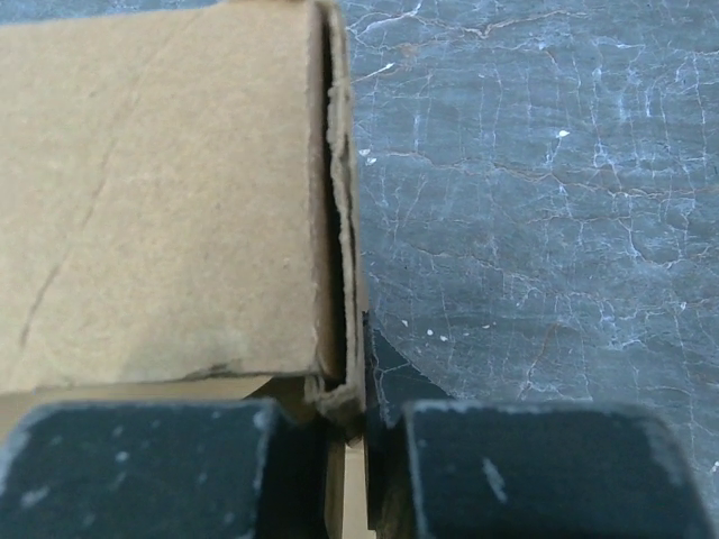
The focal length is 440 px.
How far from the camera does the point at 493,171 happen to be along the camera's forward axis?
0.24 metres

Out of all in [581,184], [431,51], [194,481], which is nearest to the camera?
[194,481]

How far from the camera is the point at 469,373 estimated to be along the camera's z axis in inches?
8.57

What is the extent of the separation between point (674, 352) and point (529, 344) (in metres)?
0.07

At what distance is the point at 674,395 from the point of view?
201mm

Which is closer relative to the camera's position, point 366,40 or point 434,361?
point 434,361

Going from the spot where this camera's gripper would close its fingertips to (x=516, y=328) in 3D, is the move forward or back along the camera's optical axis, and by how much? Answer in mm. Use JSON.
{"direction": "forward", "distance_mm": 70}

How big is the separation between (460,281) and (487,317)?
23 mm

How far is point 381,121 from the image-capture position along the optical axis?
0.854ft

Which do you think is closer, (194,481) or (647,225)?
(194,481)

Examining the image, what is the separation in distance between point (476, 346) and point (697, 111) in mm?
173

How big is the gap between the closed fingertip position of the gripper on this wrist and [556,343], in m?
0.12

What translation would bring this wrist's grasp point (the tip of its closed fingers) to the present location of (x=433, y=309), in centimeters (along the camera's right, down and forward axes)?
(4.0, 0.3, 7.9)

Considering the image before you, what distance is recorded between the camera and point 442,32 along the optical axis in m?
0.27

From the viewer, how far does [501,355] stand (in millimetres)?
217

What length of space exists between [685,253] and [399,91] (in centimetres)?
17.7

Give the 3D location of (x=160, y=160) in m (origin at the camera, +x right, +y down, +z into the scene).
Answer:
(-0.030, -0.017, 0.066)

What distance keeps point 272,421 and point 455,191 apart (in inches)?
8.80

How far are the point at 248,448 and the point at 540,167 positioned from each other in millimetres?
242

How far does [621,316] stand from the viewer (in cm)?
21.3

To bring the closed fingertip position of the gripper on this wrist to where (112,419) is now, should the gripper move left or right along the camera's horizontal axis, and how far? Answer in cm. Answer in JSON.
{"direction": "left", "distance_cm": 1.7}

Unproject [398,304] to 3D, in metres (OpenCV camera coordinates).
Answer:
(0.020, 0.018, 0.232)

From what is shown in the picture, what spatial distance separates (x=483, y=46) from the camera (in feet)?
0.86

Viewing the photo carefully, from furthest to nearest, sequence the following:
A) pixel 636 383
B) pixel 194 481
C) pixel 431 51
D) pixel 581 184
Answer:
pixel 431 51 > pixel 581 184 > pixel 636 383 > pixel 194 481

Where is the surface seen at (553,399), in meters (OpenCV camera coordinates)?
(0.093, 0.061, 0.208)

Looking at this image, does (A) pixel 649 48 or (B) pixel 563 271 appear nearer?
(B) pixel 563 271

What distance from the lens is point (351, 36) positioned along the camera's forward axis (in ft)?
0.91
